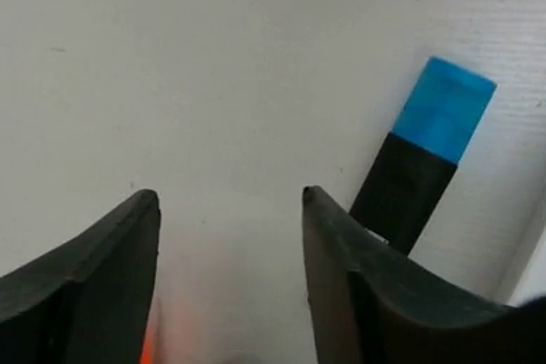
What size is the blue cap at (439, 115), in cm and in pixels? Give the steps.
Physical span ≈ 3.1 cm
Edges: (424, 147), (463, 70)
Span in pixels = √((463 - 424)² + (147 - 70)²) = 86 px
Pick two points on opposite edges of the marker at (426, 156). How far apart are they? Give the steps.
Physical span ≈ 2.6 cm
Edges: (386, 136), (454, 170)
Span in pixels = √((454 - 386)² + (170 - 136)²) = 76 px
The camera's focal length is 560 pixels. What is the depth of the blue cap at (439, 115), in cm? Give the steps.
Distance = focal length × physical span / span in pixels = 560 × 3.1 / 86 = 20.2 cm
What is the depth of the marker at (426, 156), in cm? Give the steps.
Distance = focal length × physical span / span in pixels = 560 × 2.6 / 76 = 19.2 cm
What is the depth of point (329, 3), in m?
0.230
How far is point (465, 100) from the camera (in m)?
0.194
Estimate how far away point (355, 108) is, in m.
0.221
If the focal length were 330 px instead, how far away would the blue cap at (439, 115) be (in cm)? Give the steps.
Distance = focal length × physical span / span in pixels = 330 × 3.1 / 86 = 11.9 cm
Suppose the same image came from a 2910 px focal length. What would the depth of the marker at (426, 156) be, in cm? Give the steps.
Distance = focal length × physical span / span in pixels = 2910 × 2.6 / 76 = 99.6 cm
